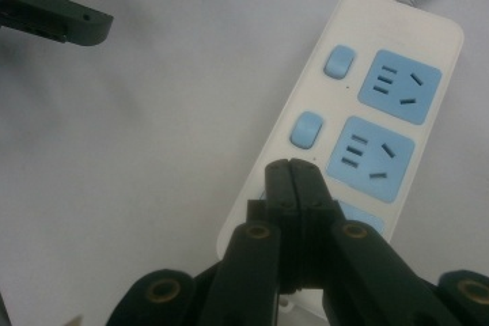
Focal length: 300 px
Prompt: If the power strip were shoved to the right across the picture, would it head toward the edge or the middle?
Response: the edge

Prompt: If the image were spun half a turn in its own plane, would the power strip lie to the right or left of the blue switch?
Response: left

